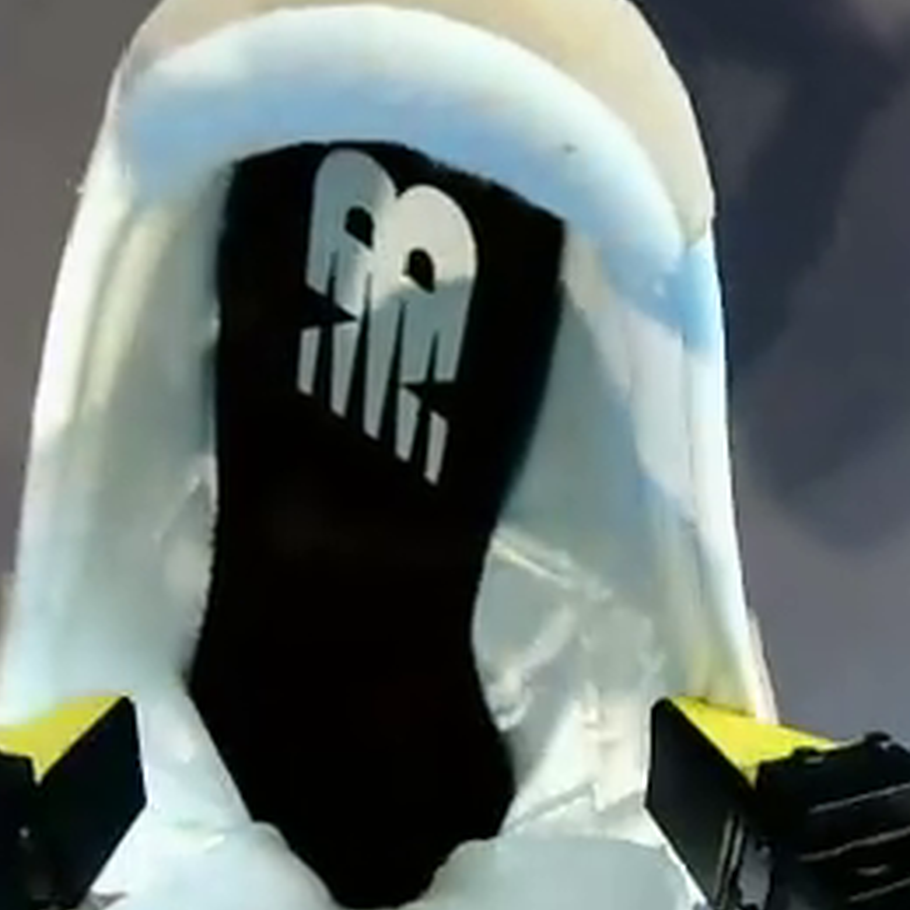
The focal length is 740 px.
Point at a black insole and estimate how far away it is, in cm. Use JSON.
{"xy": [351, 488], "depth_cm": 13.7}
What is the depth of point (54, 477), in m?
0.093
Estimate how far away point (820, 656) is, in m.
0.207
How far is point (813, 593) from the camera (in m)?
0.197
